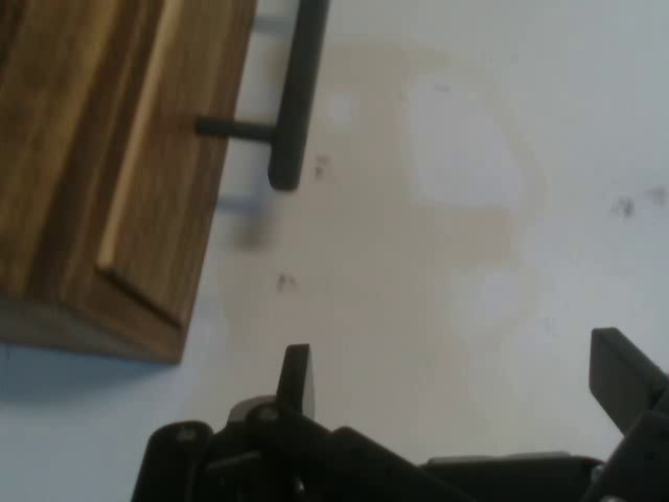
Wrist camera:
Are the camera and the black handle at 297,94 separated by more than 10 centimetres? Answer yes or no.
yes
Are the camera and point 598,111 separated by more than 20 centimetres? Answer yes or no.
yes
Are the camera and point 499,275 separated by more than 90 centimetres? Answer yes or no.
no
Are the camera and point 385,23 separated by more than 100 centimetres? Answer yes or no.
no
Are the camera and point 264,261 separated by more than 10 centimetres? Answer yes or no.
yes
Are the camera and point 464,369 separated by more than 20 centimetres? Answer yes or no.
yes
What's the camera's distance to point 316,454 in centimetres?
The range from the camera to point 316,454 is 10.9 centimetres.
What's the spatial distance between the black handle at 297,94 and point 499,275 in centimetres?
The segment joining the black handle at 297,94 and point 499,275 has a length of 15.0 centimetres.
